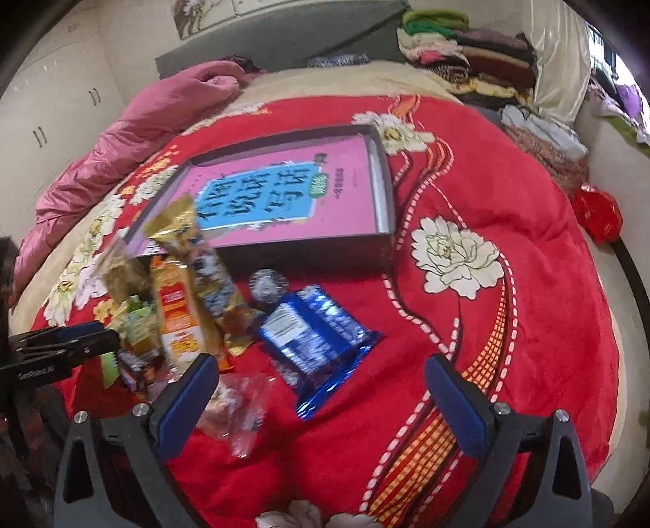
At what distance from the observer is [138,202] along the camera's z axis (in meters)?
0.327

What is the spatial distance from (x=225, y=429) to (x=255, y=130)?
51.0 cm

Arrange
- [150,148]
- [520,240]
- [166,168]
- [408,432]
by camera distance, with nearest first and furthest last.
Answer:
[408,432] → [520,240] → [166,168] → [150,148]

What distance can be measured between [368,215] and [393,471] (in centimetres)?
20.0

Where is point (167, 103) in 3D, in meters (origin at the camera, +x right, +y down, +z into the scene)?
(-0.504, -0.589, 0.532)

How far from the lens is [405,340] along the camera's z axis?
149mm

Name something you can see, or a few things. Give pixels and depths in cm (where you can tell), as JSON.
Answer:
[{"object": "red bag", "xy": [597, 215]}, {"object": "pink quilt", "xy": [134, 134], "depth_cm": 51.5}, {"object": "small clear wrapper", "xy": [240, 410]}, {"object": "blue Oreo pack", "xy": [313, 333], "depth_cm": 14.6}]

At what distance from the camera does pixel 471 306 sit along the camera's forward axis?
0.154 m

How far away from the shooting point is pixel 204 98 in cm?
65.3

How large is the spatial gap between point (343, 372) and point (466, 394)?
8.2 centimetres

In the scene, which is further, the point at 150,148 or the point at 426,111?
the point at 150,148

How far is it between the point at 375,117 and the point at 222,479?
0.543 m

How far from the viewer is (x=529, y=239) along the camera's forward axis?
19.0cm

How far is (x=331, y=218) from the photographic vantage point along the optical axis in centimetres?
22.2

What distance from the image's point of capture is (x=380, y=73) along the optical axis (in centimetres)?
78.8

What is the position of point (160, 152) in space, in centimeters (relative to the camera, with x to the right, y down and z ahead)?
(-42.9, -34.9, 49.0)

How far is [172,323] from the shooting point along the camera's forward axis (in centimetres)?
15.9

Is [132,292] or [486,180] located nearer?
[132,292]
